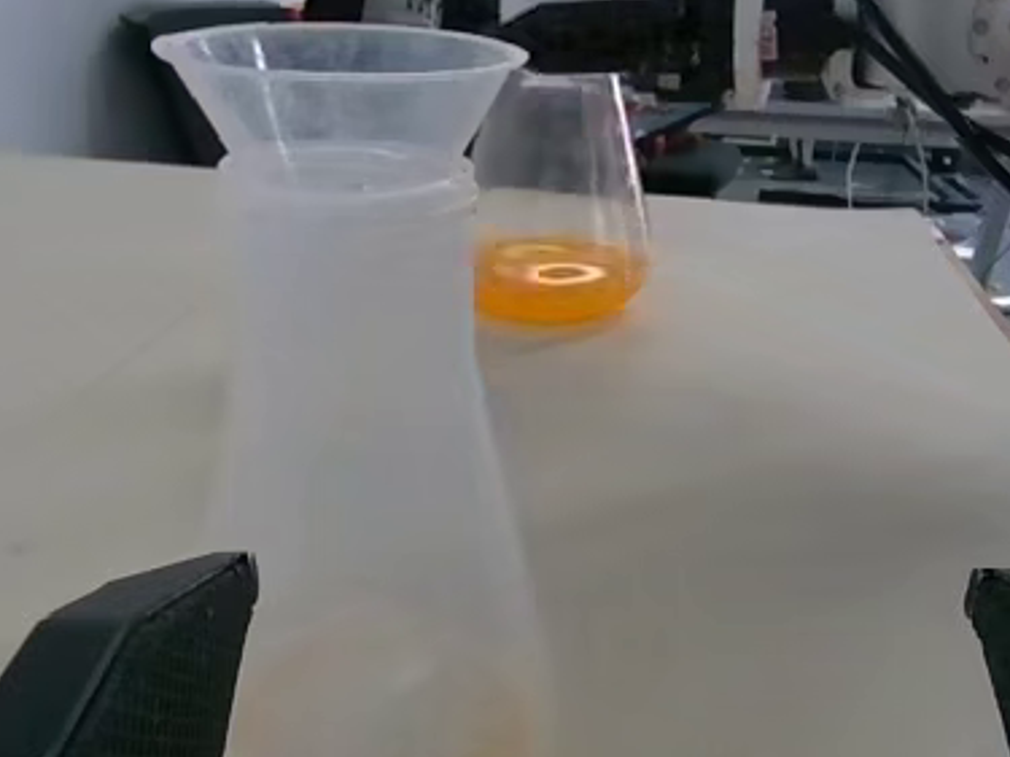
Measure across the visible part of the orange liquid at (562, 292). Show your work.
Physical span ≈ 3.5 cm
Endpoints: (562, 238), (562, 324)
Span in the image = 324 - 238 = 86 px
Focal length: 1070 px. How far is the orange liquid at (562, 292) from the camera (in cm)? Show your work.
Distance from the camera = focal length × physical span / span in the image = 1070 × 3.5 / 86 = 43.5 cm
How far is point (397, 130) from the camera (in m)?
0.149
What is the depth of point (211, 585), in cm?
9.1
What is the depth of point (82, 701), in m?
0.068
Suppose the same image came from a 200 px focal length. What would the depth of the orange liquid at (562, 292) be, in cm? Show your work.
Distance from the camera = focal length × physical span / span in the image = 200 × 3.5 / 86 = 8.1 cm
